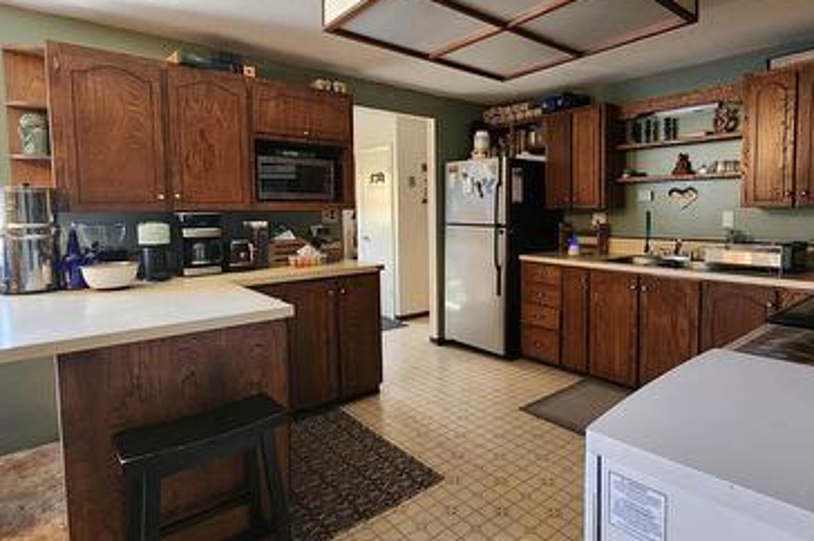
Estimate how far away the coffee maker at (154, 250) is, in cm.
267.2
